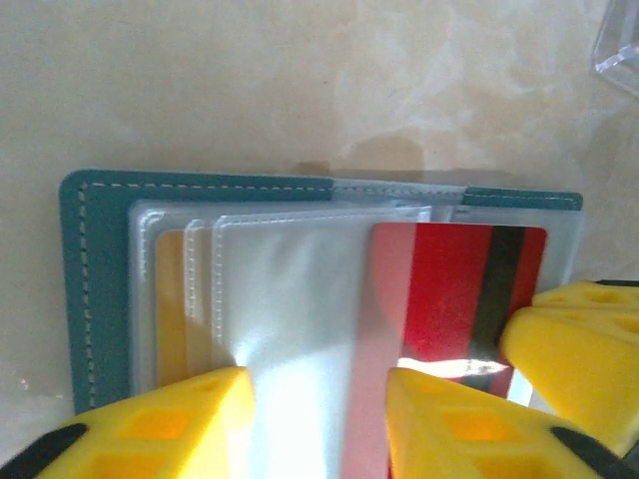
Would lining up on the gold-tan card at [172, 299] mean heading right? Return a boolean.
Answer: false
